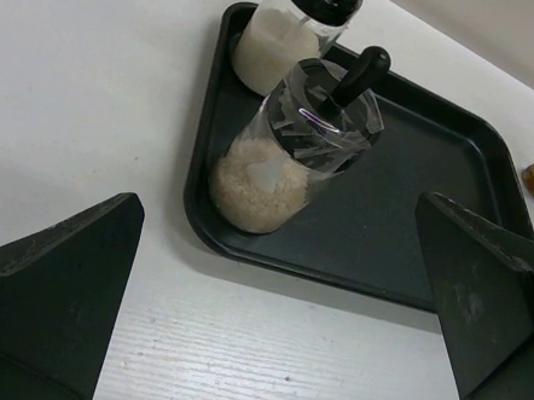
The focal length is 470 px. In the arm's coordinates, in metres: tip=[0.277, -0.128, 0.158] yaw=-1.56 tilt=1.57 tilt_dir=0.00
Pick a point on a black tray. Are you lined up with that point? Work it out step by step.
Black tray: pixel (353, 241)
Where the gripper would land if it went straight down: (134, 334)
Gap right in the image ≈ 0.147 m
Gap up in the image ≈ 0.092 m
Image right, in the arm's axes = (cos(yaw), sin(yaw)) = (cos(-1.56), sin(-1.56)) = (0.011, -1.000)
Image up, in the arm's axes = (-sin(yaw), cos(yaw)) = (1.000, 0.011)
Move = gap right · image right + gap up · image up = 0.147 · (0.011, -1.000) + 0.092 · (1.000, 0.011) = (0.094, -0.146) m
New position = tip + move = (0.277, -0.128) + (0.094, -0.146) = (0.371, -0.274) m
Distance to move = √(0.094² + (-0.146)²) = 0.174 m
Lined up (within 0.02 m)? 0.174 ≥ 0.02, so no
